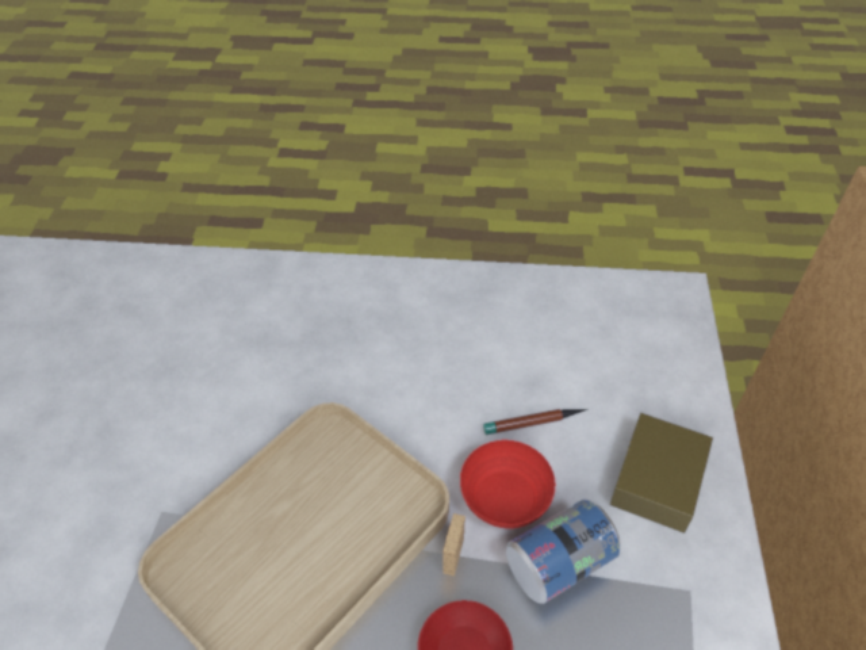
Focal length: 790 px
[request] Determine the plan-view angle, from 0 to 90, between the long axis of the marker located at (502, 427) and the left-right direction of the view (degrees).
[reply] 13 deg.
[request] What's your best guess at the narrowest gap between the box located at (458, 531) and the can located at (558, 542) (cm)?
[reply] 5.2cm.
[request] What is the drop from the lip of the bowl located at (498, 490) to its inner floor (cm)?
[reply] 3.9cm.
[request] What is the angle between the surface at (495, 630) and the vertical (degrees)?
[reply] 43 deg.
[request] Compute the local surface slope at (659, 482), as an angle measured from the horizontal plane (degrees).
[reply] 0 deg.
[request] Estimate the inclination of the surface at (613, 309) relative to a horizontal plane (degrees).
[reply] 0 deg.
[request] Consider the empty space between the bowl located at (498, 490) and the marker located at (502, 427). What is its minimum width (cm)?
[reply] 4.1cm.
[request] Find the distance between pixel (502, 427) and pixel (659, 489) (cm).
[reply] 20.9cm.
